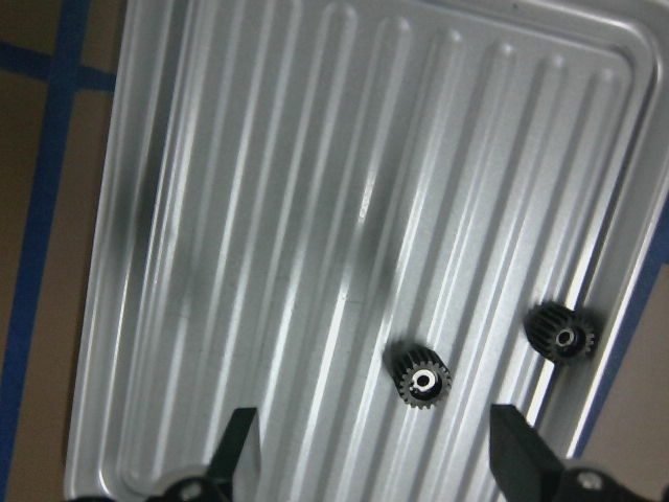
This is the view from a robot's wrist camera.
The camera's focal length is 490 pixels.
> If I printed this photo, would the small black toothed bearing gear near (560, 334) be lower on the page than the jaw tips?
No.
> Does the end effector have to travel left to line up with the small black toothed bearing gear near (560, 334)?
No.
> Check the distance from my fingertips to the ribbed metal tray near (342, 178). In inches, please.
About 3.5 inches.
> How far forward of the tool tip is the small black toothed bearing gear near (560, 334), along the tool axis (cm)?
About 3.4 centimetres.
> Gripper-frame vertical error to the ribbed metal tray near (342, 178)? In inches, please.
Up: 3.2 inches.
